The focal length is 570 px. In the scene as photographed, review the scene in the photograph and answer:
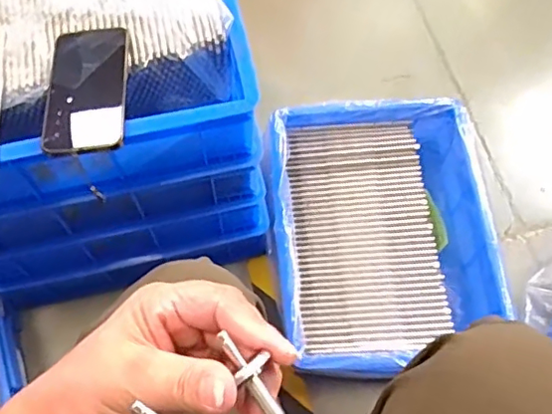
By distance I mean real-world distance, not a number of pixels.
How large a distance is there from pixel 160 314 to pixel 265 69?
85.2 cm

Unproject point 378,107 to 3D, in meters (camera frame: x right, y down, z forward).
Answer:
(0.162, -0.157, 0.914)

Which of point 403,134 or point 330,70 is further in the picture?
point 330,70

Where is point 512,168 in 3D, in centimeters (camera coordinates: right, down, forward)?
(40.3, -6.5, 99.4)

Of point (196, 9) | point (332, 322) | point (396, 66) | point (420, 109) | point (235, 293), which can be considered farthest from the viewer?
point (396, 66)

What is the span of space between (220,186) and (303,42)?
514 millimetres

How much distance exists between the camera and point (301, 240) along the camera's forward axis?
871 mm

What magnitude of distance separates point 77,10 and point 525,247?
73.8cm

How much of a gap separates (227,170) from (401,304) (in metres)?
0.347

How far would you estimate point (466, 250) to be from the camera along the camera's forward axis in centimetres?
87.7

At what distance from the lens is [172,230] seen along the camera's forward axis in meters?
0.783

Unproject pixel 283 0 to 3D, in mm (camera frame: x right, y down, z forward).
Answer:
(16, -422, 1171)

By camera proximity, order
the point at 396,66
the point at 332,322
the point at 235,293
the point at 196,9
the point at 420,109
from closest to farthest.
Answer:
the point at 235,293 → the point at 196,9 → the point at 332,322 → the point at 420,109 → the point at 396,66

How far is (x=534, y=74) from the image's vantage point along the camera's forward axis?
110.6 cm

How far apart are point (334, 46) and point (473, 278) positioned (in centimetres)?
51.7

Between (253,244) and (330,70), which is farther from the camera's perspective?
(330,70)

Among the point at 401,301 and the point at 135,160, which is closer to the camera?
the point at 135,160

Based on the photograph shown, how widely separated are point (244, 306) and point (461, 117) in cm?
71.2

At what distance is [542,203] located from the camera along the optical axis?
3.107 feet

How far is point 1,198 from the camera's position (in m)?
0.605

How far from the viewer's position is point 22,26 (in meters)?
0.610

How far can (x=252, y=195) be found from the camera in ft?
2.378

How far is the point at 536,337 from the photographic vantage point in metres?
0.406
